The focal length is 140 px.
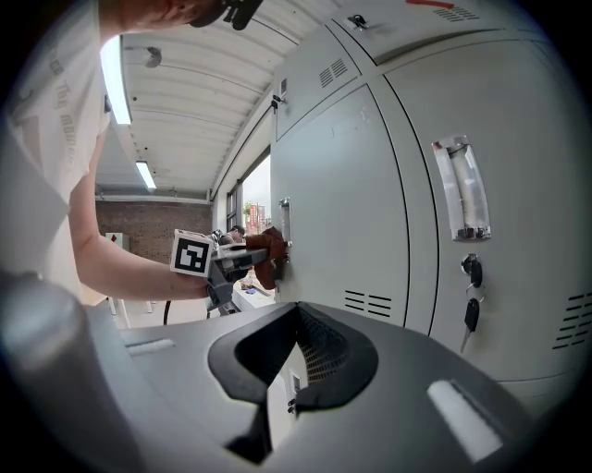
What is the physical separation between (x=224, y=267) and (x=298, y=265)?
0.142 metres

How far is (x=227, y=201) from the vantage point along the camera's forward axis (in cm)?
359.0

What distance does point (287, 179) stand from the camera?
301 millimetres

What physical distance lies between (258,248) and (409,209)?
0.886 feet

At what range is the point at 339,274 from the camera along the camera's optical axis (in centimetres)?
20.2

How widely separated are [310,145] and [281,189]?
0.388 feet

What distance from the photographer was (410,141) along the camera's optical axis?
0.119 meters

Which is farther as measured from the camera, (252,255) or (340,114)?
(252,255)

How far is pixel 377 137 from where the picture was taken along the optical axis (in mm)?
149

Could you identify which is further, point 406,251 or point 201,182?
point 201,182

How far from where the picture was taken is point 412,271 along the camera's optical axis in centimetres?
12.8

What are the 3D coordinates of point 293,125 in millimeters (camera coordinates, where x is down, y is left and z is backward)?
(-264, 9, -285)

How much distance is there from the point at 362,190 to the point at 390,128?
3.66 inches

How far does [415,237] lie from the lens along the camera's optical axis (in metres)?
0.126

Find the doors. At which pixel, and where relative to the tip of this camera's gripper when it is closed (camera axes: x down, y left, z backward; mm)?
(342, 213), offset (-84, -74, -92)

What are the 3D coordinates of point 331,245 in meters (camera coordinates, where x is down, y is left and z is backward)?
(0.016, -0.054, -0.214)

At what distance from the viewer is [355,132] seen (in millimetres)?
173

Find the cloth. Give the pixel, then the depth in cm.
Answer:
(269, 272), 30.3 cm

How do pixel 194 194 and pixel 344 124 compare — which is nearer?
pixel 344 124
